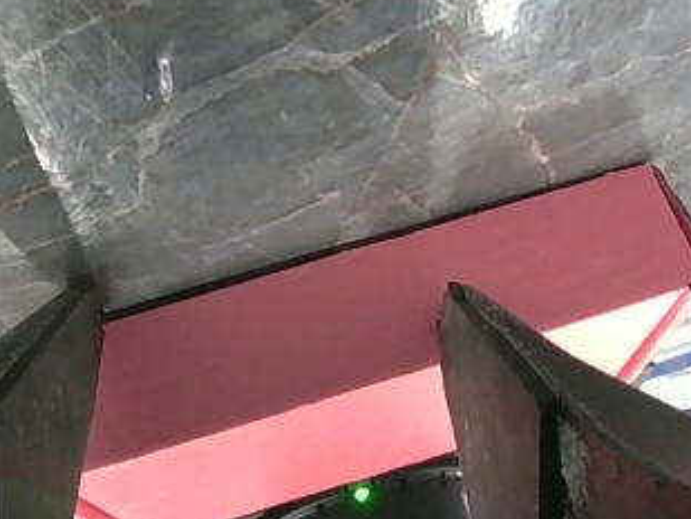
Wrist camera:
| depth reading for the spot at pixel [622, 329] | 17.2 cm |
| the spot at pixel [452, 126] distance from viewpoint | 13.6 cm |
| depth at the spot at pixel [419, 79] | 12.2 cm |
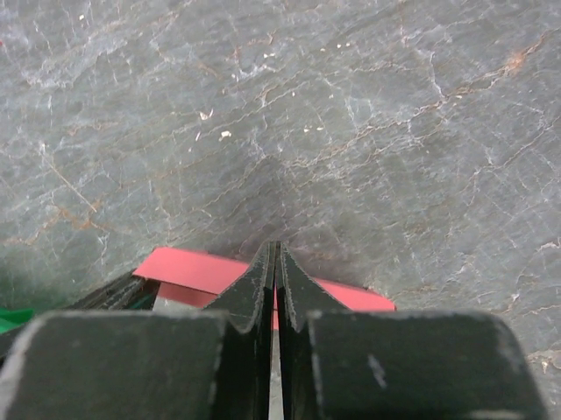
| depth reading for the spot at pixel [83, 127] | 29.0 cm |
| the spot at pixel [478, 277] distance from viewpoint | 23.7 cm |
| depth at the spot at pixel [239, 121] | 27.6 cm |
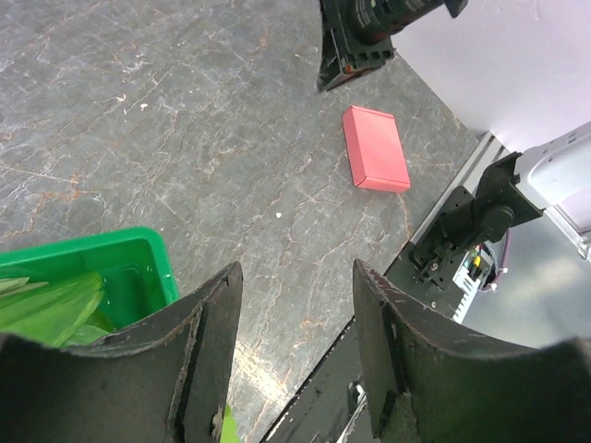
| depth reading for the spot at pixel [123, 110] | 40.7 cm |
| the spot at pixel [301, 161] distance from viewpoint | 49.1 cm |
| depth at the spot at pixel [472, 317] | 51.4 cm |
